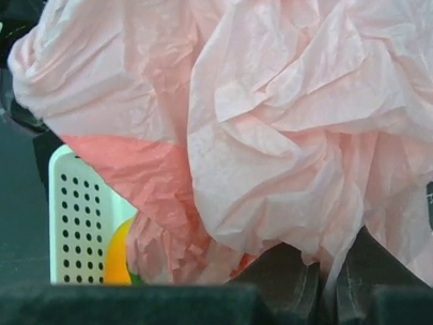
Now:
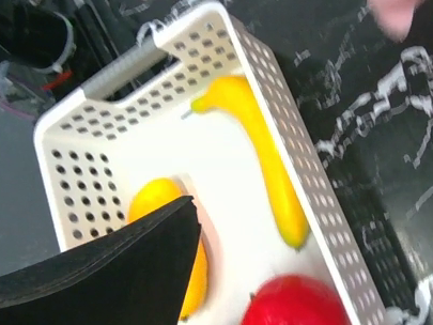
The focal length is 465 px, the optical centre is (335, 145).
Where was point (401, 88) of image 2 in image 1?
hidden
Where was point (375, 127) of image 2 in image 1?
hidden
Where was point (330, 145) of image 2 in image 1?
hidden
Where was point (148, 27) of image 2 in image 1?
hidden
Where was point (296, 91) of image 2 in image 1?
hidden
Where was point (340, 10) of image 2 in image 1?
hidden
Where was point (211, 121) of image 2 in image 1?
hidden
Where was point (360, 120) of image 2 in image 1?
hidden
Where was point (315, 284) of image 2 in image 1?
out of view
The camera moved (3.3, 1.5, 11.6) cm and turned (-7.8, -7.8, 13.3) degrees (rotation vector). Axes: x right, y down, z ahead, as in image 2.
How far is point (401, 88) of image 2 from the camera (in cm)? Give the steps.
In image 1: hidden, so can't triangulate
Estimated depth: about 36.2 cm
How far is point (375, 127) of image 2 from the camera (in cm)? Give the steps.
In image 1: hidden, so can't triangulate
Estimated depth: about 36.7 cm
